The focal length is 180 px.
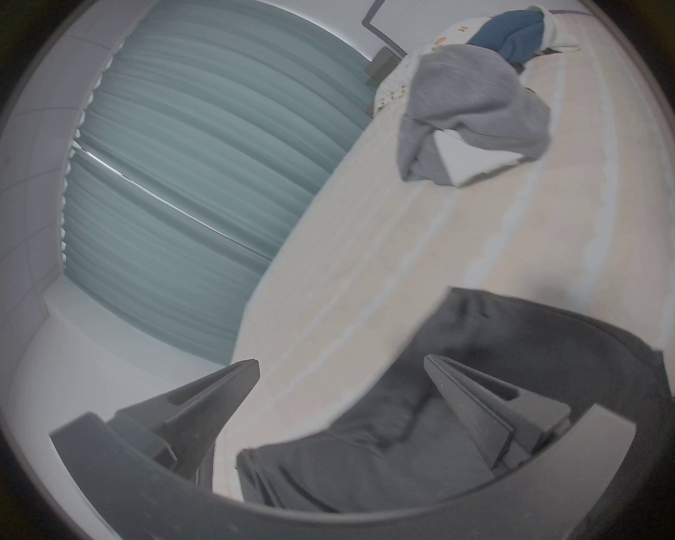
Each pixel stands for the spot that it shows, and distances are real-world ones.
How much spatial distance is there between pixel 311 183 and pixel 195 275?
119.6cm

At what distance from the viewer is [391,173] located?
1.089 feet

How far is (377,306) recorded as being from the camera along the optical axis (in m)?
0.20

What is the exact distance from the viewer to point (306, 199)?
4.010 ft

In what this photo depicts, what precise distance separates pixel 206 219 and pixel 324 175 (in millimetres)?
903

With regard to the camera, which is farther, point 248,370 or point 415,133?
point 415,133

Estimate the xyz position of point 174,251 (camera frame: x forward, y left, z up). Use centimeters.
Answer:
(114.8, 129.6, 15.5)

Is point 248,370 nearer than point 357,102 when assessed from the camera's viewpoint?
Yes

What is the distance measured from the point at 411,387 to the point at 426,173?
254mm

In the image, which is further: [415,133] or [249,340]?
[249,340]

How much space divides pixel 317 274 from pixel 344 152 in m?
1.10

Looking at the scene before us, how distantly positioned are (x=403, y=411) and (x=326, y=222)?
0.51 meters

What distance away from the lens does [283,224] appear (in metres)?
1.27

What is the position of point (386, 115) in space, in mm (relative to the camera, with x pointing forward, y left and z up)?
(616, -214, 663)

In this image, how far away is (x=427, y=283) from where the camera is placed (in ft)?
0.53

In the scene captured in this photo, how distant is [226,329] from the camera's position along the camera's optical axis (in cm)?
162.5

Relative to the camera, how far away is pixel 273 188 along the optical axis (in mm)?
1139

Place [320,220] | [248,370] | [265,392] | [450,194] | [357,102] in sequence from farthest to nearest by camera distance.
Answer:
[357,102], [320,220], [265,392], [450,194], [248,370]

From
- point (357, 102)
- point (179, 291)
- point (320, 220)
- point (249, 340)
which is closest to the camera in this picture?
point (320, 220)

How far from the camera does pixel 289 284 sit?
54.6cm

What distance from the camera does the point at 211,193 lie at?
1050 mm

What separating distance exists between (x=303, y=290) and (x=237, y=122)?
1.23 meters

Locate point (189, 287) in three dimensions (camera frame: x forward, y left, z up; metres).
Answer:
(1.317, 1.284, -0.143)
